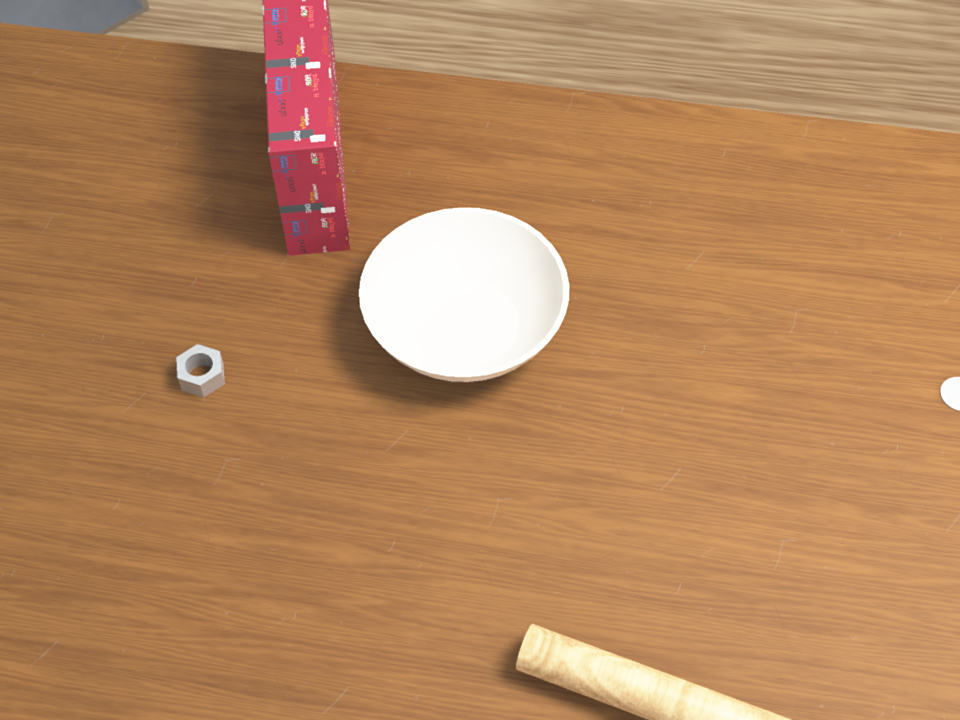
What depth would a depth sensor at the camera report for the point at (479,234)? Measure in inches. Round it.
35 inches
Which of the point at (813,99) and the bowl located at (464,294) is at the greater distance from the camera?
The point at (813,99)
How far is it from the bowl located at (464,294) over to the box located at (305,125)? Measure in inches. Round it.
6 inches
Please tell me the depth of the box located at (305,125) as seen from the camera. Measure in inches. Round it.
34 inches
Can you tell how far the nut located at (197,360) is from the camera? Measure in inches. Round it.
34 inches
